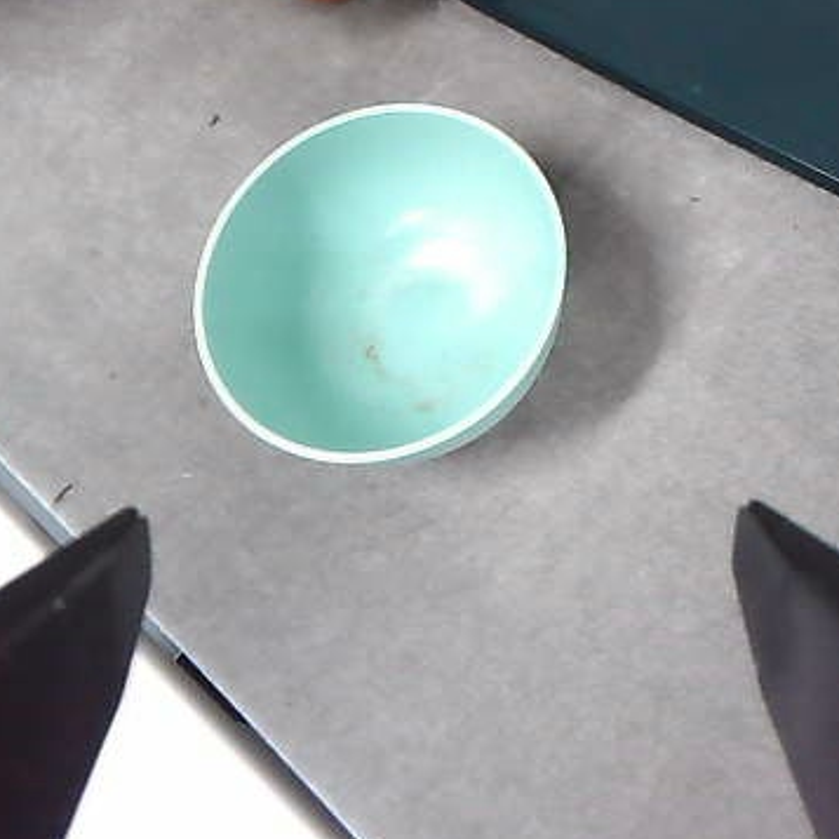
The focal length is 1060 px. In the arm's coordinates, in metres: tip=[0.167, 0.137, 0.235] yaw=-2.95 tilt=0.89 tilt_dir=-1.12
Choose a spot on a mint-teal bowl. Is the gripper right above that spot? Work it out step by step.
Mint-teal bowl: at (379, 294)
Where the gripper would land: (663, 717)
Offset right in the picture ~ -0.086 m
Offset up in the picture ~ 0.141 m
Picture right, in the arm's axes = (cos(yaw), sin(yaw)) = (cos(-2.95), sin(-2.95)) = (-0.982, -0.190)
Picture up, in the arm's axes = (-sin(yaw), cos(yaw)) = (0.190, -0.982)
Move = offset right * picture right + offset up * picture up = -0.086 * (-0.982, -0.190) + 0.141 * (0.190, -0.982) = (0.111, -0.122) m
New position = tip + move = (0.167, 0.137) + (0.111, -0.122) = (0.278, 0.015) m
Length of the move = sqrt(0.111**2 + (-0.122)**2) = 0.165 m
Lined up (within 0.02 m)? 0.165 >= 0.02, so no
